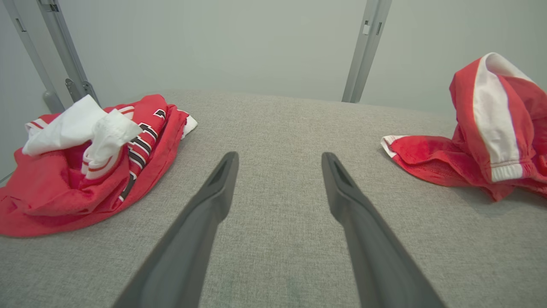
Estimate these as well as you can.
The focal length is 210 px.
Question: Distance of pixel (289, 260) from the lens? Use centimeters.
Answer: About 16.7 cm

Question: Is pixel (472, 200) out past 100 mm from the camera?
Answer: Yep

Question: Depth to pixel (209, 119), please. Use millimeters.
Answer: About 327 mm

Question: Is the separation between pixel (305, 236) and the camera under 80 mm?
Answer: Nope

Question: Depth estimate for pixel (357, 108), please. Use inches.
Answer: About 16.4 in

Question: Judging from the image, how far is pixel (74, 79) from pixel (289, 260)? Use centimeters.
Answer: About 101.7 cm

